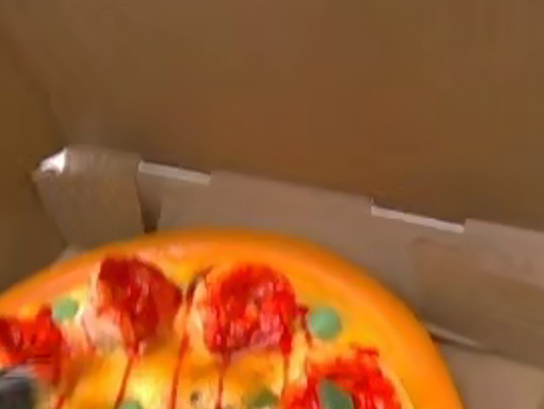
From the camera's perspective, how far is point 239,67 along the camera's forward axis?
22.3 centimetres

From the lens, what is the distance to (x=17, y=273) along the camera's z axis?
0.282 m

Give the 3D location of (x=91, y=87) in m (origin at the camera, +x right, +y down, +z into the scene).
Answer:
(-0.059, -0.038, 0.262)

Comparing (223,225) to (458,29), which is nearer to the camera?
(458,29)

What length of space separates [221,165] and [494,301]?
9.8 cm

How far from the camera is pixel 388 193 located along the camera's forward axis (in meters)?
0.233

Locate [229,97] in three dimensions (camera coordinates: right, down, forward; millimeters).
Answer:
(-13, -30, 234)

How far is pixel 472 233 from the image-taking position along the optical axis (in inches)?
8.54

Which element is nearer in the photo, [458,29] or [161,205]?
[458,29]

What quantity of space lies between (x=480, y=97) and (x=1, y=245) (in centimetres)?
17.2

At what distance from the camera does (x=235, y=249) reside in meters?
0.247

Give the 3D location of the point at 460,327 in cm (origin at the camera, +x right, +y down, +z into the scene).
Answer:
(5.6, 3.7, 23.3)

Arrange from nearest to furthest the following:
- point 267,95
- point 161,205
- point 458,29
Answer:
point 458,29 < point 267,95 < point 161,205

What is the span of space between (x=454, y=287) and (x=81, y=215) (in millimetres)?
139

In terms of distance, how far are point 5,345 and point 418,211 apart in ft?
0.422

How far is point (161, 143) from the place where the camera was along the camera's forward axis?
268mm

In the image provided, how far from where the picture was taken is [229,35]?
0.215m

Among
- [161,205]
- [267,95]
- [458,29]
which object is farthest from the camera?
[161,205]

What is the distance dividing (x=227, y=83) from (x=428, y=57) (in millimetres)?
64

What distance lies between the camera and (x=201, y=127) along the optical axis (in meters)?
0.251

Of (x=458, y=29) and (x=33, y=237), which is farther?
(x=33, y=237)

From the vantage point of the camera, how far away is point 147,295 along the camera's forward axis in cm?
23.4

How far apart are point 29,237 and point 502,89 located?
0.177m
